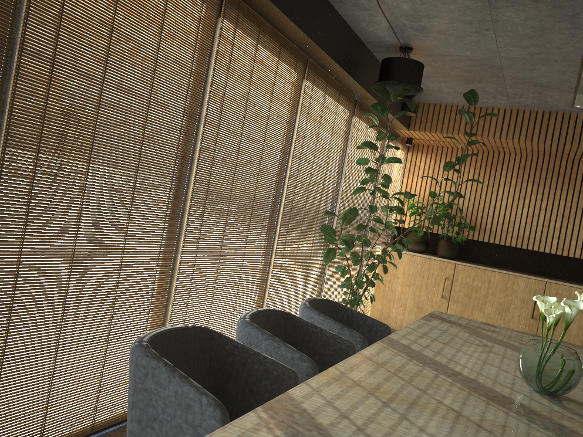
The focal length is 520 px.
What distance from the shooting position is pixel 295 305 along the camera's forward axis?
224 inches

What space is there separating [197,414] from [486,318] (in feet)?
21.2

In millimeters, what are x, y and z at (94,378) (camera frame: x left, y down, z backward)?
(1198, 970, -3160)

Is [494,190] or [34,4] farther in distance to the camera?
[494,190]

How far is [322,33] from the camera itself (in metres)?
4.60

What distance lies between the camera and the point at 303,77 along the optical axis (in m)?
5.01

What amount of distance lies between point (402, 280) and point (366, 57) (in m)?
3.80

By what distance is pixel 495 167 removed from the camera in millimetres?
8236

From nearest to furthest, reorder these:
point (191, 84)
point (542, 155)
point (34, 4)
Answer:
point (34, 4)
point (191, 84)
point (542, 155)

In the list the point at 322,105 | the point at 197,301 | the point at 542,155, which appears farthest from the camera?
the point at 542,155

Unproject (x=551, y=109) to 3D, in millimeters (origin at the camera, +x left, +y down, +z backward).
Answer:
(-3418, -1428, -6852)

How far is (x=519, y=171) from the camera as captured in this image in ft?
26.5

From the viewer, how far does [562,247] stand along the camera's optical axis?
7949 millimetres

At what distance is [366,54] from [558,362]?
405cm

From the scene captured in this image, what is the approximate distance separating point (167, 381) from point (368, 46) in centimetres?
452

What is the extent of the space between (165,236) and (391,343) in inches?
67.2

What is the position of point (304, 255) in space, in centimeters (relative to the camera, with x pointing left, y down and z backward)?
(-14, 40, -568)

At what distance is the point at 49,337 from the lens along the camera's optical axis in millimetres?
2801

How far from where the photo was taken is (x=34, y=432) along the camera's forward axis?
2822 mm

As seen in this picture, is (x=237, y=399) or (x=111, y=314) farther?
(x=111, y=314)

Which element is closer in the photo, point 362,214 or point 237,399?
point 237,399

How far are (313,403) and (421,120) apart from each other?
21.1 feet

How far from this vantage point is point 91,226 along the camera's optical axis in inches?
115
